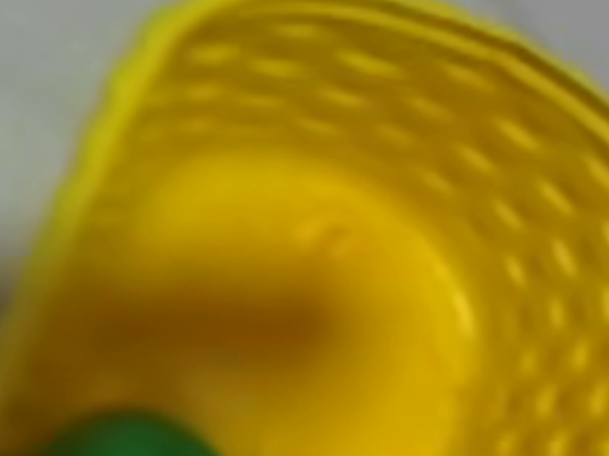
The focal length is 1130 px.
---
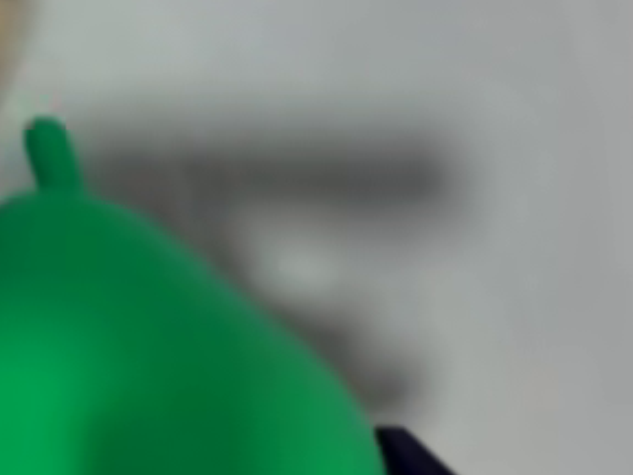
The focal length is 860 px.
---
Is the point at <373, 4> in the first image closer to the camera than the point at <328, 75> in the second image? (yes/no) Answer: Yes
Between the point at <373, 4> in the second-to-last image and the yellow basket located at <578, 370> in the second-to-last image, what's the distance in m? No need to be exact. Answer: 0.13
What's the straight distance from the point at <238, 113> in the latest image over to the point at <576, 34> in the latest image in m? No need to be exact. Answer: 0.15
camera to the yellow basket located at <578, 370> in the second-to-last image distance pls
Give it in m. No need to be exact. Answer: 0.33
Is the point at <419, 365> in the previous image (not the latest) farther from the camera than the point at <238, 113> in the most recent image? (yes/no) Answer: Yes
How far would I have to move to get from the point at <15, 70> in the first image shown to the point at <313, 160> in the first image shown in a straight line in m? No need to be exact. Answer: 0.10
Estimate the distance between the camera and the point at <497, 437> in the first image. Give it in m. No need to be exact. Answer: 0.35
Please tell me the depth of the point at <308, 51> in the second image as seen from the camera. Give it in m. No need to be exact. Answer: 0.32
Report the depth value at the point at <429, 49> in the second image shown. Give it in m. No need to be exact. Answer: 0.33
